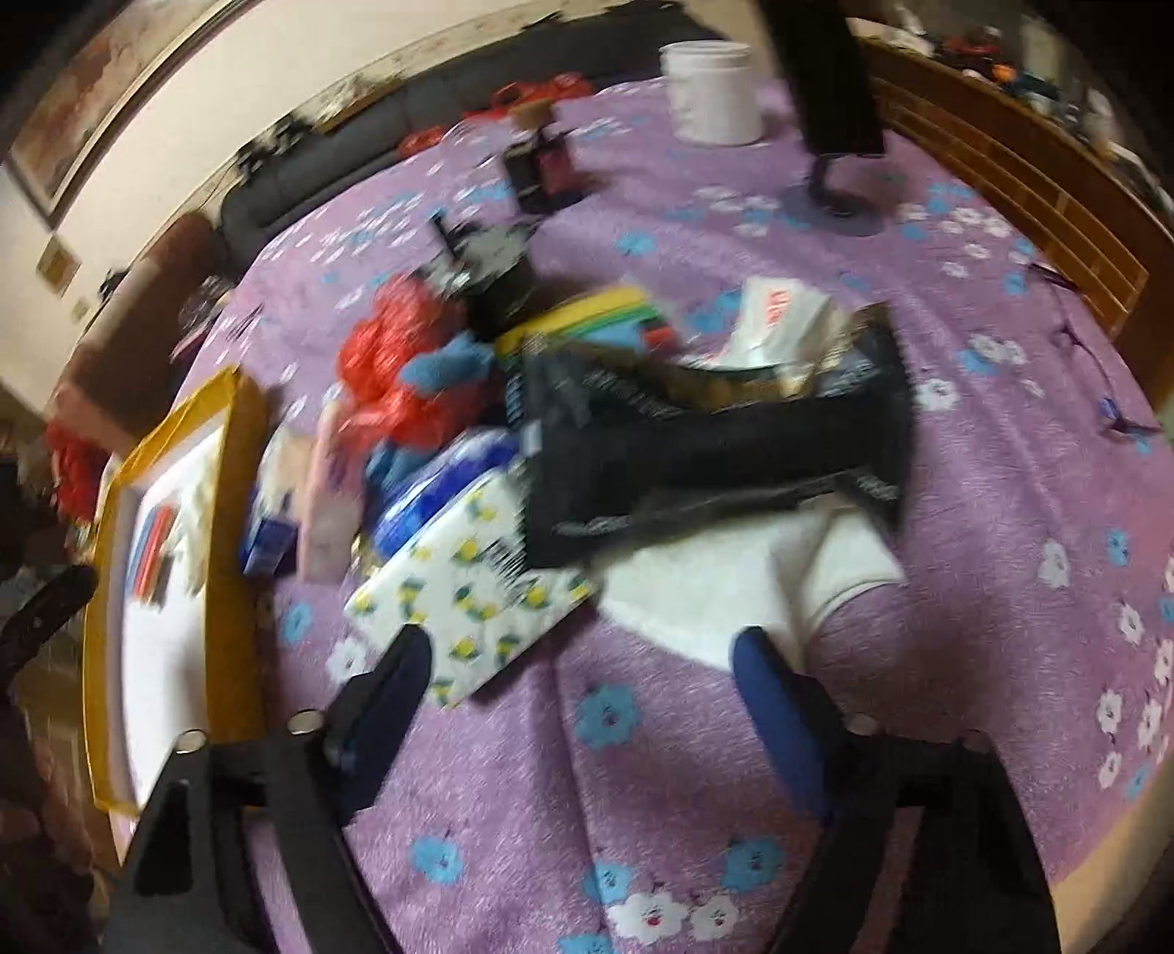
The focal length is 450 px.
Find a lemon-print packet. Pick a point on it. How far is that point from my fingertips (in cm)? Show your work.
Where the fingertips would meet: at (582, 630), depth ≈ 12.9 cm
Lemon-print packet: at (470, 595), depth ≈ 14.2 cm
Ahead = object depth - fingertip depth = 14.2 - 12.9 = 1.3 cm
Right of the fingertips ≈ -3.6 cm
Down from the fingertips ≈ -0.8 cm
Total distance = sqrt(ahead^2 + right^2 + down^2) = sqrt(1.3^2 + (-3.6)^2 + (-0.8)^2) = 3.9 cm
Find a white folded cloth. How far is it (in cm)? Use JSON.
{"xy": [727, 588], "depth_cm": 12.9}
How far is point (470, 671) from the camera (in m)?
0.146
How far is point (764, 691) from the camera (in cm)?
8.6
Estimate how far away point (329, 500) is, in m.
0.155
